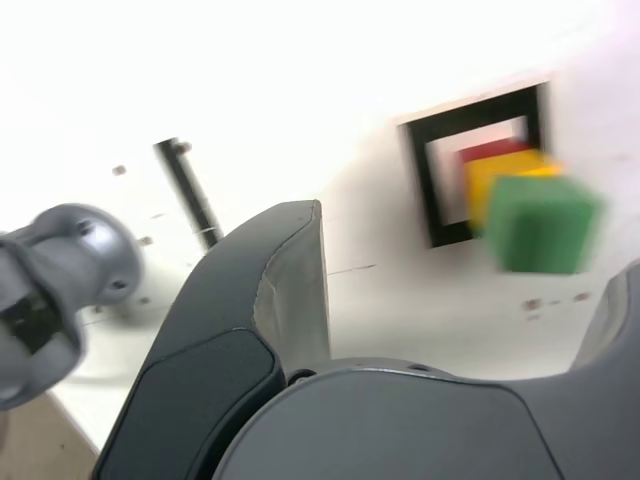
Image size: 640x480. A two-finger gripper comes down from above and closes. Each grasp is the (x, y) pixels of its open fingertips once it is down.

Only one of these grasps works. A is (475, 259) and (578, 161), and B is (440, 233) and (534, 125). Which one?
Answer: A

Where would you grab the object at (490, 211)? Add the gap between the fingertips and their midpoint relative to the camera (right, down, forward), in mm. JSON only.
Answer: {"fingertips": [[454, 221], [602, 216]], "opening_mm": 77, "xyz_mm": [115, -12, 213]}

